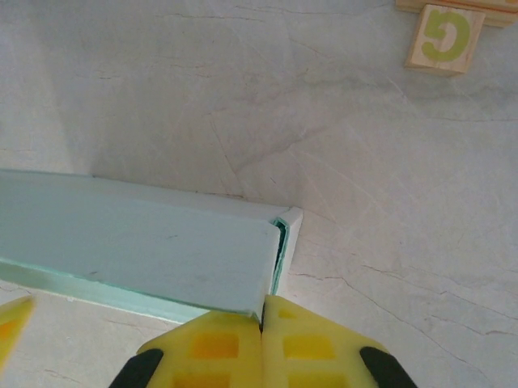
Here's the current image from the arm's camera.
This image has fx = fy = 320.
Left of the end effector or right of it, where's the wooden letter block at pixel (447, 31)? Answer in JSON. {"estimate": "right"}
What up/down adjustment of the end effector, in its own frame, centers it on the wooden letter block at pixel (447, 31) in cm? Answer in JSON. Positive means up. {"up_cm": 7.6}
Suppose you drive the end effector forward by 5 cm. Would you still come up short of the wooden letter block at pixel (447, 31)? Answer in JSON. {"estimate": true}
